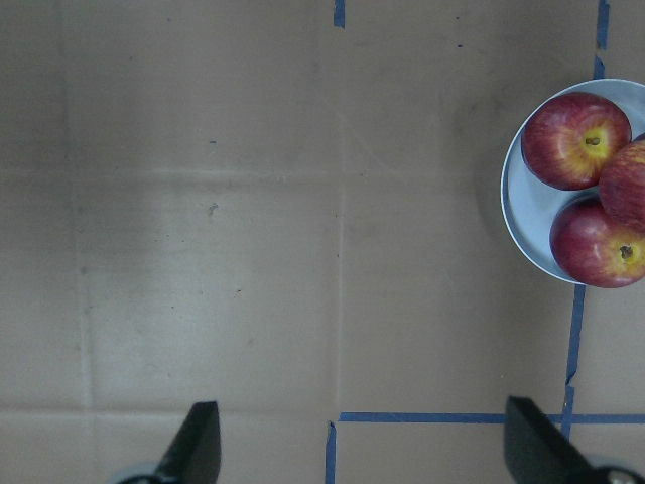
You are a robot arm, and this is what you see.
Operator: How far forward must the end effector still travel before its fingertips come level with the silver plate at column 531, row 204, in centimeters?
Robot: 28.5 cm
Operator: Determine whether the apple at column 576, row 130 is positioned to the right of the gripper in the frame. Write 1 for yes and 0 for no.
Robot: 1
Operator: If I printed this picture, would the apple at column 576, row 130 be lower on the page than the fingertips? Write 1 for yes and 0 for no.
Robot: 0
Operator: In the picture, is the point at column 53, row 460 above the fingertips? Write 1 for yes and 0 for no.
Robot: 0
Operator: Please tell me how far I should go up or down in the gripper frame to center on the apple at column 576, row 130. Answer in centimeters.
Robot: Up 12.1 cm
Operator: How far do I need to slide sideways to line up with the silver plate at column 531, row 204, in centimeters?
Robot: Right 18.0 cm
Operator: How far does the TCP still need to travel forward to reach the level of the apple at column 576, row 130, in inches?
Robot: 8.5 in
